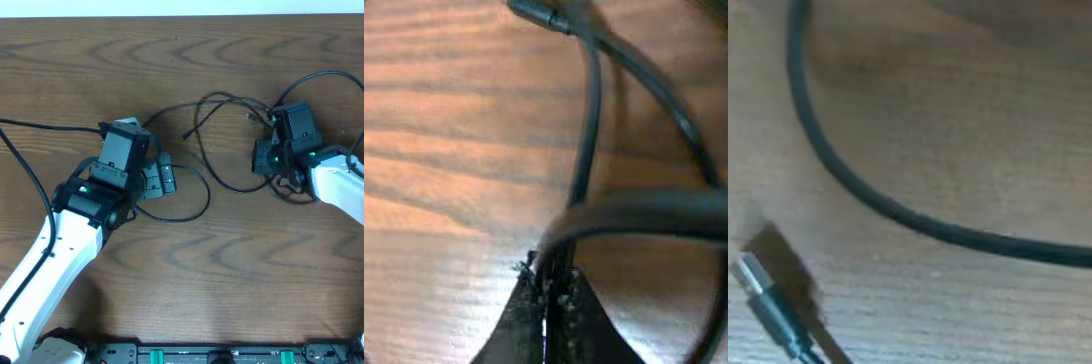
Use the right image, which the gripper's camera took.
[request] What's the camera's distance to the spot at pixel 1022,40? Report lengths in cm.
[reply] 22.8 centimeters
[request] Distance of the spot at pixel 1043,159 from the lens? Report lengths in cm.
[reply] 22.5 centimeters
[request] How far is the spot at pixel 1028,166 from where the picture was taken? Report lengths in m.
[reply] 0.225 meters
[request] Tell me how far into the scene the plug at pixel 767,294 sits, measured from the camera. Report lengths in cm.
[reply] 22.0 centimeters
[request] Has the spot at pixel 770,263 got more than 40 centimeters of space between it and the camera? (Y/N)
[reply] N
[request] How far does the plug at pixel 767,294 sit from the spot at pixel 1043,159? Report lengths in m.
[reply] 0.102 meters
